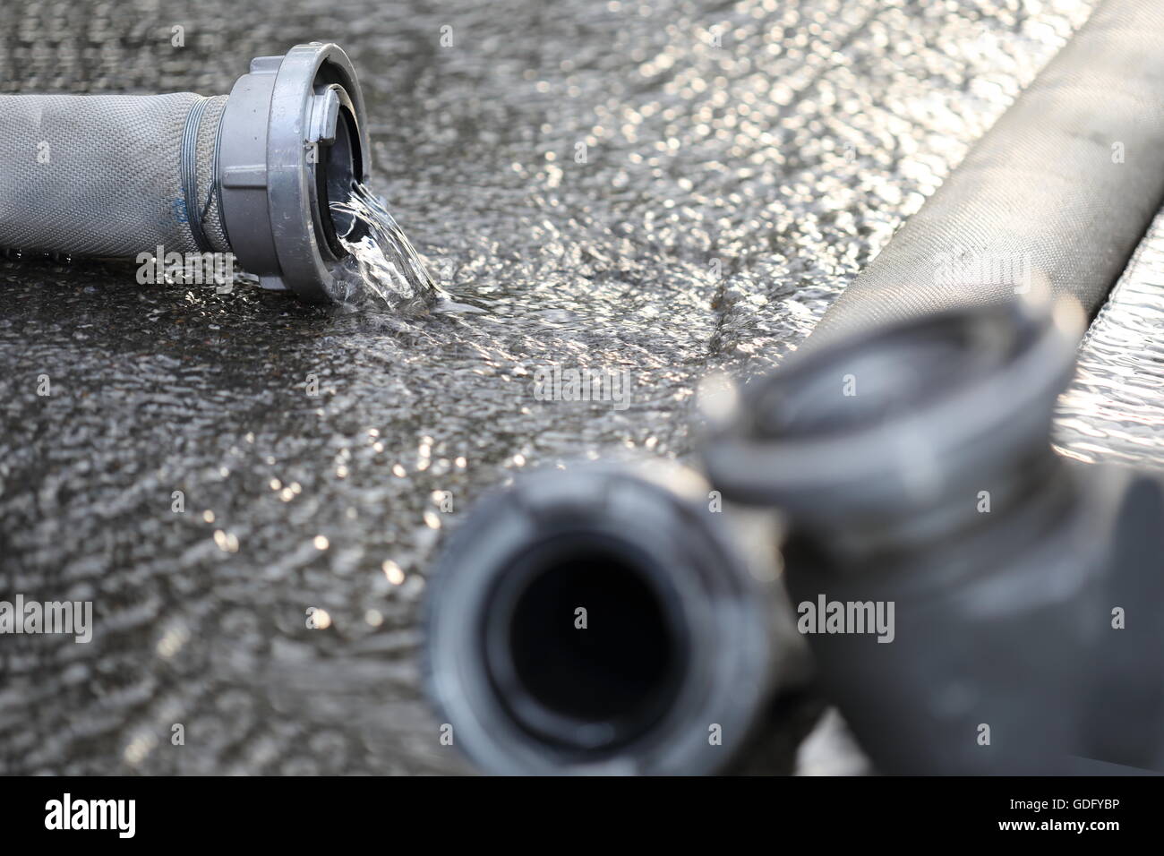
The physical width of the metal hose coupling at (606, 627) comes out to 3.9 in.
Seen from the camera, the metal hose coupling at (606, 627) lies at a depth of 19.2 in.
